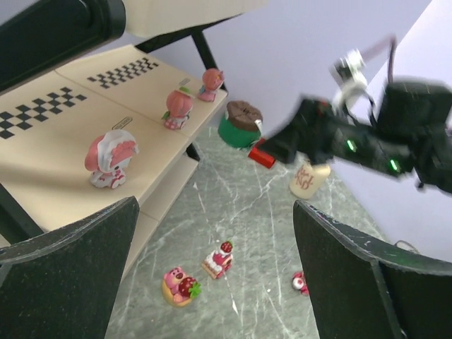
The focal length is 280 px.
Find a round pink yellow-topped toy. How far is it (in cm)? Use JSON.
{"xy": [181, 287], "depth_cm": 44.1}
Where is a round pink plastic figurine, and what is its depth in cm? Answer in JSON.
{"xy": [179, 100], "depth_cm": 38.8}
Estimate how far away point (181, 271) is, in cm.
47.9
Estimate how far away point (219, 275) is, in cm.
52.1
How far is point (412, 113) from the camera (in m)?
0.312
